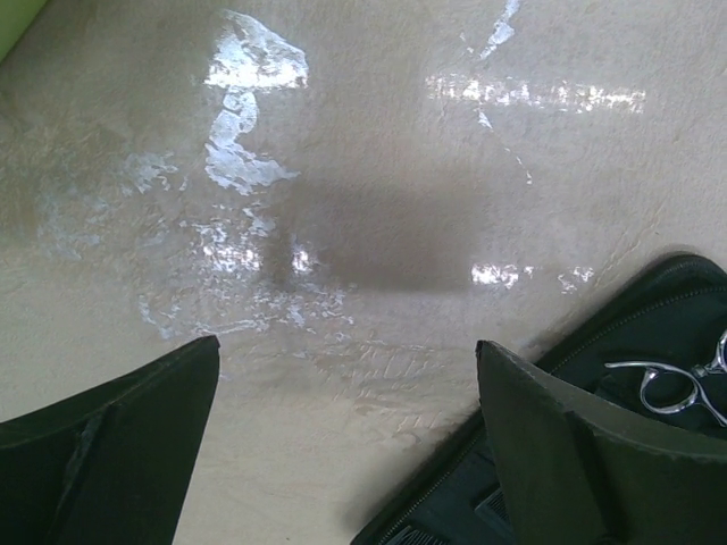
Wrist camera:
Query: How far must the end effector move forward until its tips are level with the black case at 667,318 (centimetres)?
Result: 2.1
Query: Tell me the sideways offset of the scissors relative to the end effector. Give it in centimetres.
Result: 14.5 right
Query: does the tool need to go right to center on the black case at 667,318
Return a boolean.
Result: true
